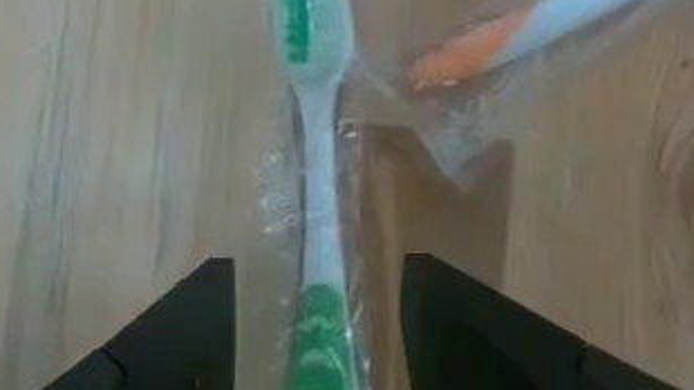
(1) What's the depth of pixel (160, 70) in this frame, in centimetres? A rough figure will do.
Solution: That's 13 centimetres.
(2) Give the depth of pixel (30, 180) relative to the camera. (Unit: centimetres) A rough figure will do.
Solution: 13 centimetres from the camera.
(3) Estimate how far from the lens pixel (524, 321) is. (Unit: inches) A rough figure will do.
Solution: 3 inches, roughly.
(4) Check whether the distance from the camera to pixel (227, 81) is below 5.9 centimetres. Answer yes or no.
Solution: No.
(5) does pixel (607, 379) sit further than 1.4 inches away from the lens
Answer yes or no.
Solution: Yes.
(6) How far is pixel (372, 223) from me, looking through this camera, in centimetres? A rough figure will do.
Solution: It's 13 centimetres away.
